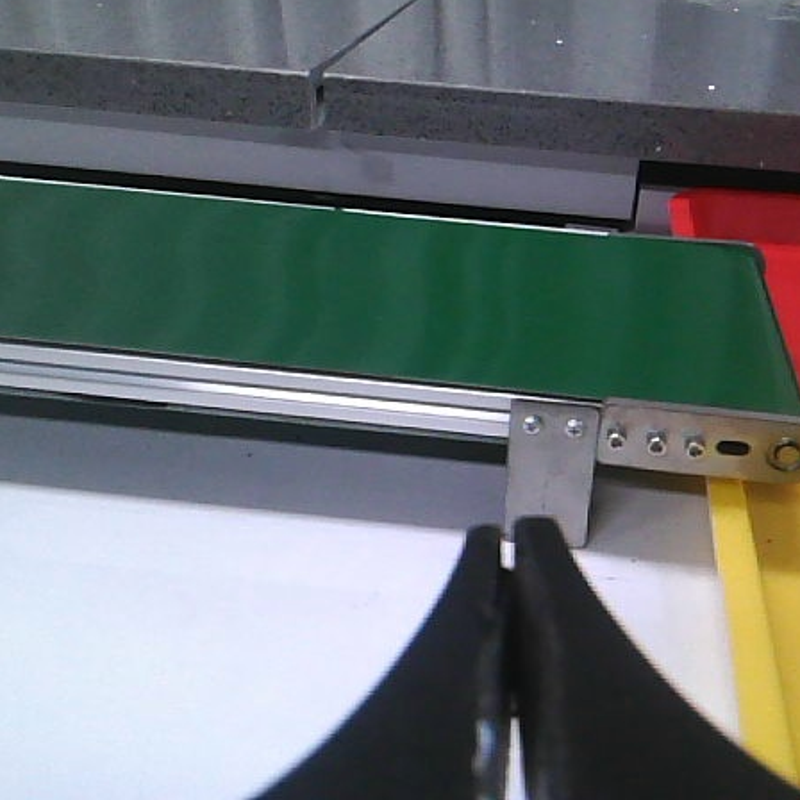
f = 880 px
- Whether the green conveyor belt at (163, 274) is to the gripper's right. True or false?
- false
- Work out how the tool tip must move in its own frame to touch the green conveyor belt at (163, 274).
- left: 15.6 centimeters, down: 3.4 centimeters, forward: 27.9 centimeters
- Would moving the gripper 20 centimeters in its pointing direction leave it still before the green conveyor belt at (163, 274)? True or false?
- true
